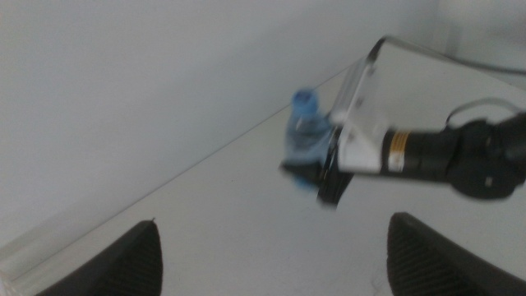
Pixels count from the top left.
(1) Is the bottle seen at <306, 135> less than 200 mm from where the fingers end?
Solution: no
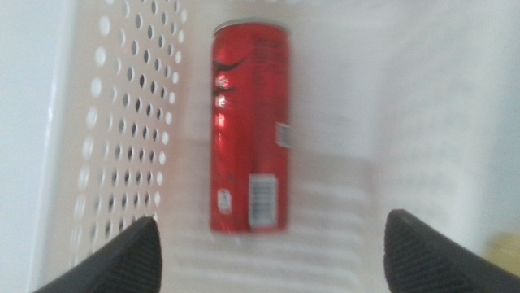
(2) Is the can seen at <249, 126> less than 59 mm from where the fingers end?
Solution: no
